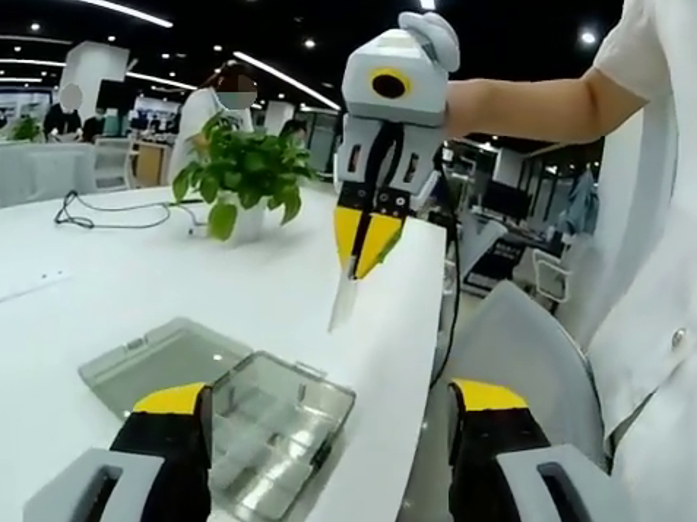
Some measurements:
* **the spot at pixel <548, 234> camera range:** 258.9 cm
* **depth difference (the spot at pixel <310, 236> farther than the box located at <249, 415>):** 66.5 cm
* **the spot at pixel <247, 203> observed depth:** 67.2 cm
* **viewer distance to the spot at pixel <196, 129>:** 129.1 cm
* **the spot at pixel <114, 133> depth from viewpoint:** 253.1 cm
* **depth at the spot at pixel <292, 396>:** 30.0 cm
